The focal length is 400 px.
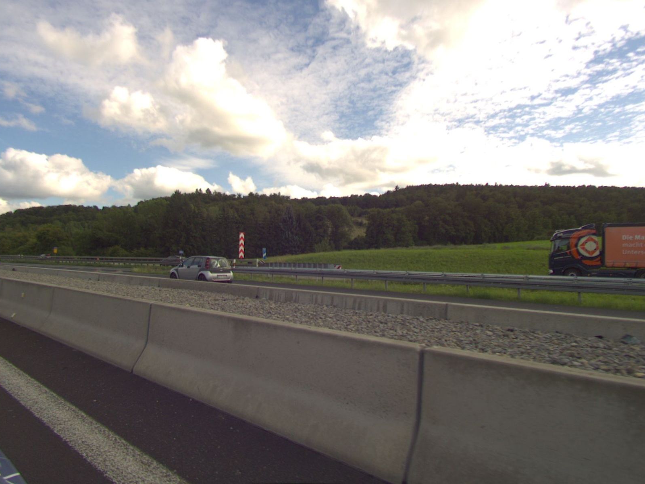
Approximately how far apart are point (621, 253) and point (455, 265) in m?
17.8

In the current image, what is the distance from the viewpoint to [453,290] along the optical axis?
1810 cm

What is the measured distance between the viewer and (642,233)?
27295 millimetres

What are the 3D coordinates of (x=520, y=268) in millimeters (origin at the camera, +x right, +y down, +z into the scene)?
(19437, 2515, 40927)

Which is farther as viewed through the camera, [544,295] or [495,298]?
[544,295]

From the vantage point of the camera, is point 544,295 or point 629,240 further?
point 629,240

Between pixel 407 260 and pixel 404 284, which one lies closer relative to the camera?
pixel 404 284

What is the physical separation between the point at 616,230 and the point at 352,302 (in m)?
23.5

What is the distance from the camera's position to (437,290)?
20020mm

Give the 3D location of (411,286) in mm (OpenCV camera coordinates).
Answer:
(4815, 2374, 22257)

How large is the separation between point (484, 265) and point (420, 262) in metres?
6.96

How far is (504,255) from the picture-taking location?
4444cm

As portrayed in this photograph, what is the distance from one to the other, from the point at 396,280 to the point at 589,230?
1792cm

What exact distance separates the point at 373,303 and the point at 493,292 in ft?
20.8

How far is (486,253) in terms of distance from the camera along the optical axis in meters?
46.1

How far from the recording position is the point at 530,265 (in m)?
40.9

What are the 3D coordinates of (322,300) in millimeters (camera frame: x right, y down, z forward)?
(-1, 2031, 14488)

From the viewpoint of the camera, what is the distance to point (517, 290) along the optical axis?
1649 cm

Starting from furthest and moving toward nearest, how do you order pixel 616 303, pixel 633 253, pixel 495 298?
pixel 633 253, pixel 495 298, pixel 616 303

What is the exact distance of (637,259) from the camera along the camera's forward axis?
27366 millimetres

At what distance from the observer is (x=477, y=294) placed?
1719 cm

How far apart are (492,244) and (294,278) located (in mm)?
40881

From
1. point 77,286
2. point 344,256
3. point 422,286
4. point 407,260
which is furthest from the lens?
point 344,256
